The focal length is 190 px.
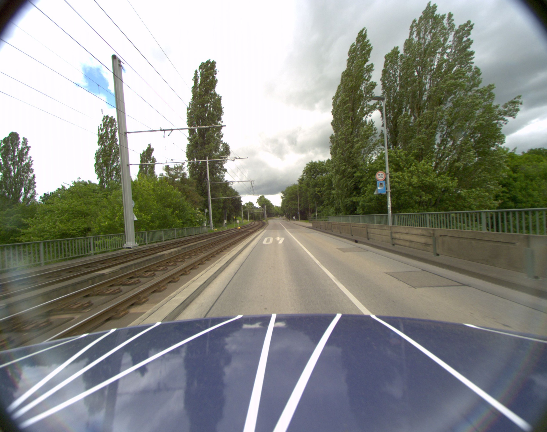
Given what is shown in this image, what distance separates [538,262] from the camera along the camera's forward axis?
3384mm

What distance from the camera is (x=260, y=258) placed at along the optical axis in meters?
7.98

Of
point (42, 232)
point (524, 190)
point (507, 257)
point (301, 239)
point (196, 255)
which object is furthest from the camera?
point (524, 190)

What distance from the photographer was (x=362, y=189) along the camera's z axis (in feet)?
82.9

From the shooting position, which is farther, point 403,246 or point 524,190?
point 524,190

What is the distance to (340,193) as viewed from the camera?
27862 mm

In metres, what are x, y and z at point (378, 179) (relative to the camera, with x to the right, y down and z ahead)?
(6.41, -2.36, 11.79)

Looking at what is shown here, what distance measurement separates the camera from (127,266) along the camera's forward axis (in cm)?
767

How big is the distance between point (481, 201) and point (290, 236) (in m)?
17.9

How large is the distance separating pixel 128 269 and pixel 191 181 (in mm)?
23641

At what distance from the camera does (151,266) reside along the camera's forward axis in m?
7.66

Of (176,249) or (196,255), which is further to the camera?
(176,249)

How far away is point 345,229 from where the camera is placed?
42.7 ft

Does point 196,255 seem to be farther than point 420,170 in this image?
No

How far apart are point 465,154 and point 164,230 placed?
31.1 m

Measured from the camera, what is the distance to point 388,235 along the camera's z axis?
26.2 ft

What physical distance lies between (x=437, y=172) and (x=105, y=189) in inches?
1991

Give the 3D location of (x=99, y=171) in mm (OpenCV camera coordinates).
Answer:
(-32691, -8719, 35788)

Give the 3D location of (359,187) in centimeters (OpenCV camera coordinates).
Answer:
(1215, -439, 2743)

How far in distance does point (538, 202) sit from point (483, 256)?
123 ft

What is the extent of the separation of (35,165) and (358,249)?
72.3 m

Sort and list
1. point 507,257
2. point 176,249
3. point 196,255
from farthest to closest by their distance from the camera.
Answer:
point 176,249
point 196,255
point 507,257

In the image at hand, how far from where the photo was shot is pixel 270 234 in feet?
62.6
